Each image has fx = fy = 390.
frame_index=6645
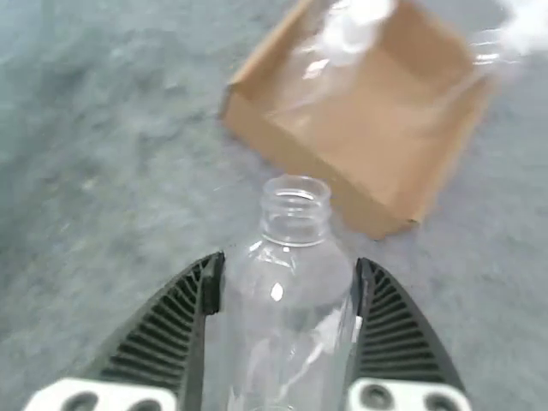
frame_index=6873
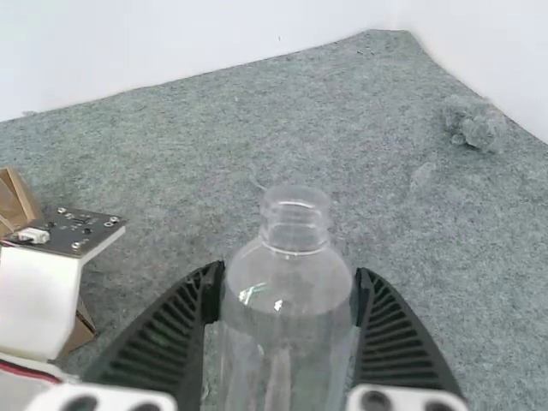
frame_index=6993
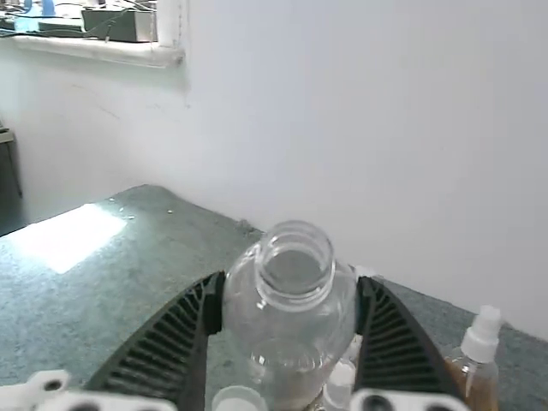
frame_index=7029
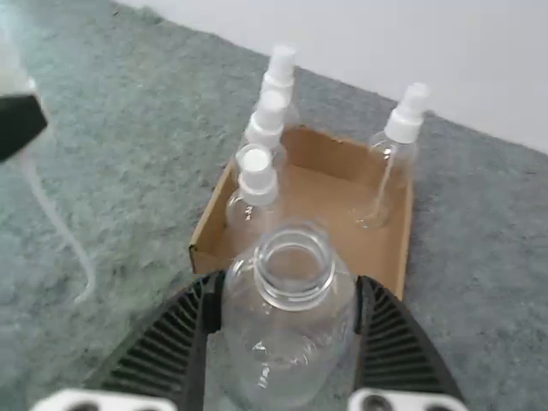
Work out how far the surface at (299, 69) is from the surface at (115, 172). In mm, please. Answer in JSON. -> {"estimate_mm": 304}
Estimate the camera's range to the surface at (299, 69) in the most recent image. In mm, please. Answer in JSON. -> {"estimate_mm": 558}
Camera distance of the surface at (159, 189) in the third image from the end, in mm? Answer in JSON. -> {"estimate_mm": 384}
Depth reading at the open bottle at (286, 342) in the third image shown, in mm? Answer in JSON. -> {"estimate_mm": 119}
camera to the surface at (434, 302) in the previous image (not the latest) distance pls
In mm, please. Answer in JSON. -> {"estimate_mm": 564}
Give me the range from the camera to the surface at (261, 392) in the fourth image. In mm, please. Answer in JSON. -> {"estimate_mm": 138}
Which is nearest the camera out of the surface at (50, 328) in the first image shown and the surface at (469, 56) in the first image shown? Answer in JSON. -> {"estimate": "surface at (50, 328) in the first image shown"}
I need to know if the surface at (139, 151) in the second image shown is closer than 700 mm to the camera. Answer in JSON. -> {"estimate": true}
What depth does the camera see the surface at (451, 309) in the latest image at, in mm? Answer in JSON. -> {"estimate_mm": 306}
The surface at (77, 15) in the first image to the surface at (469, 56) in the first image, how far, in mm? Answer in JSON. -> {"estimate_mm": 306}
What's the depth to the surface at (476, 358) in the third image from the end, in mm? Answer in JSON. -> {"estimate_mm": 280}
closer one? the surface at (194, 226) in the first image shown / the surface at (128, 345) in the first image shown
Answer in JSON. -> {"estimate": "surface at (128, 345) in the first image shown"}
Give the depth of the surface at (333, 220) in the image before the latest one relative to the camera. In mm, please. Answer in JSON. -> {"estimate_mm": 631}
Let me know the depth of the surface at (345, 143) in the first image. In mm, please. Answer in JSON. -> {"estimate_mm": 312}
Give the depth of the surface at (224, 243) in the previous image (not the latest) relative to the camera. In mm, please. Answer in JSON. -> {"estimate_mm": 645}
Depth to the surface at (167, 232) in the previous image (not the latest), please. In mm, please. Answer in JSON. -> {"estimate_mm": 665}
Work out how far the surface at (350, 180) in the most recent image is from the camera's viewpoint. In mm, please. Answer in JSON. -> {"estimate_mm": 374}
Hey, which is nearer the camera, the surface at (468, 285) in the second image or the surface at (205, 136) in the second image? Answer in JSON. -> {"estimate": "surface at (468, 285) in the second image"}
